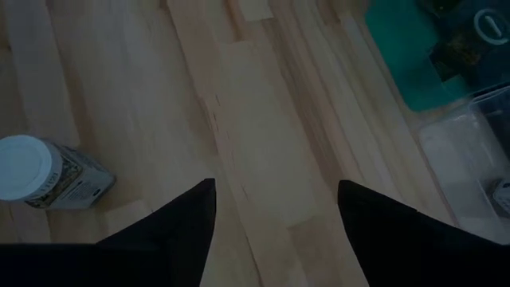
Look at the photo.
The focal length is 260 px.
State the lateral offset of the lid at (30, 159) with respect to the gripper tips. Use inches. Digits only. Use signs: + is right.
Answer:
-6.5
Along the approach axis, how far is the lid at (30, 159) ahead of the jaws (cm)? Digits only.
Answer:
6.4
